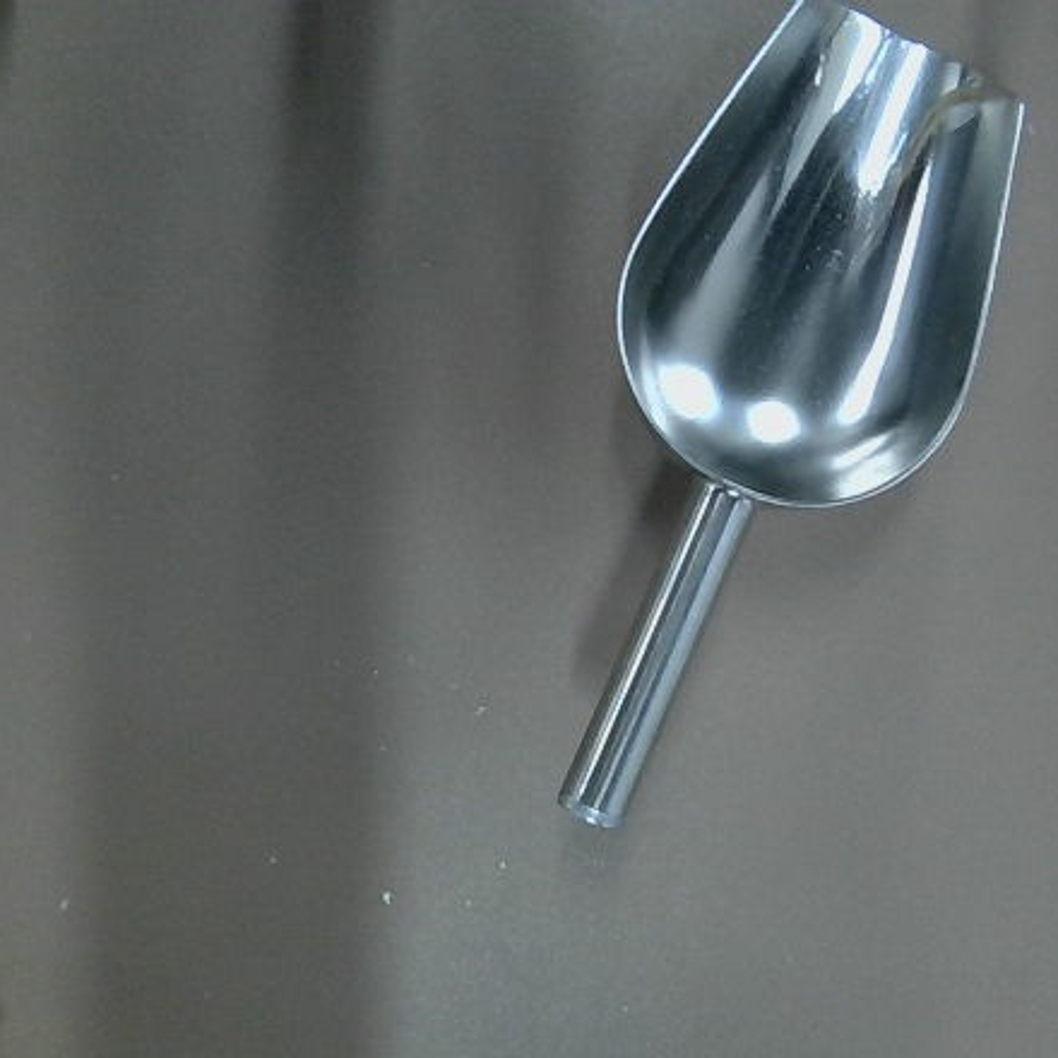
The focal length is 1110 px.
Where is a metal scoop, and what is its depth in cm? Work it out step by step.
Position in the image: (816, 289)
Opposite edges: (560, 799), (935, 50)
Size in the image = sqrt((935 - 560)^2 + (799 - 50)^2) = 838 px
Physical size: about 23.0 cm
Distance = focal length * physical size / size in the image = 1110 * 23.0 / 838 = 30.5 cm
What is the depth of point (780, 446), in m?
0.306
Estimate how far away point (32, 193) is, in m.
0.314
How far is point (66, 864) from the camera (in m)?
0.335
